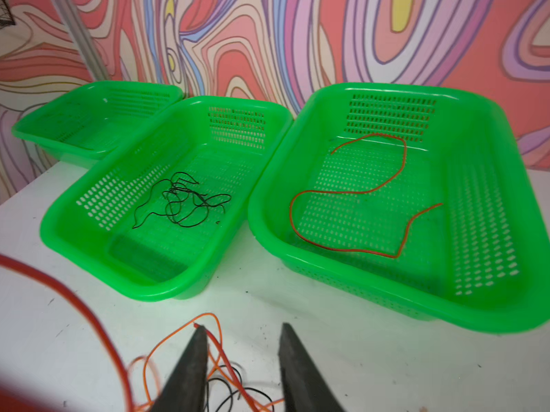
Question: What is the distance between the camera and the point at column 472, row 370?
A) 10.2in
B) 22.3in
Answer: A) 10.2in

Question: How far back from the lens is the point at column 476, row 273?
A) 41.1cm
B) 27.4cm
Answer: B) 27.4cm

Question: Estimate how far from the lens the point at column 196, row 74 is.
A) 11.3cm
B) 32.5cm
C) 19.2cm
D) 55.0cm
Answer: D) 55.0cm

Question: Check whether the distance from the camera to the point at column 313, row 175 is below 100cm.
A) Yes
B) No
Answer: A) Yes

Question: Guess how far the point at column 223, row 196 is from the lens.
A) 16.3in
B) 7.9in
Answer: A) 16.3in

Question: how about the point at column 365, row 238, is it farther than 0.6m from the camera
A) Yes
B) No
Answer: B) No

